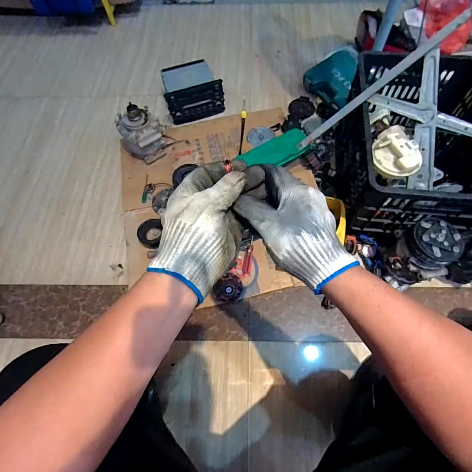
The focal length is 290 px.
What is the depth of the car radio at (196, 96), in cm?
112.2
